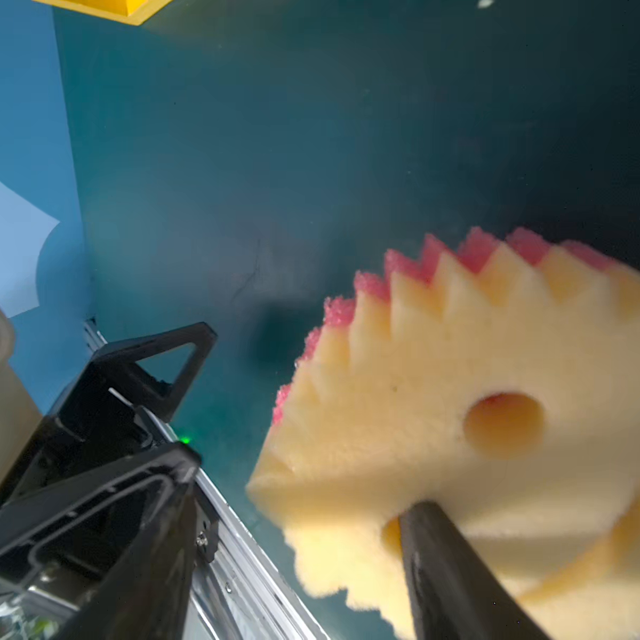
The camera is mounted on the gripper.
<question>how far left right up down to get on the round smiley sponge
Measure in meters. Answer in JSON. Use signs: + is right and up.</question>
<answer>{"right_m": 0.046, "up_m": 0.040}</answer>
